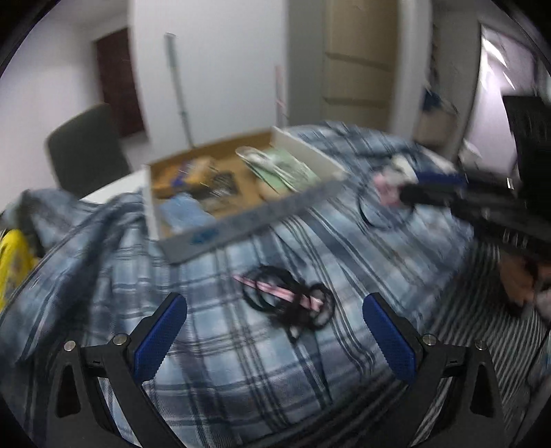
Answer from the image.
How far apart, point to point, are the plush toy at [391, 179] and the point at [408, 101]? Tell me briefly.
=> 1.647m
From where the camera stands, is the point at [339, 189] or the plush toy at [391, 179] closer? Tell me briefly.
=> Looks like the plush toy at [391, 179].
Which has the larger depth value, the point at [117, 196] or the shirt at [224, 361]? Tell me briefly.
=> The point at [117, 196], by depth.
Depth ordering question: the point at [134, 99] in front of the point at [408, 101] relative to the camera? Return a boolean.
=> False
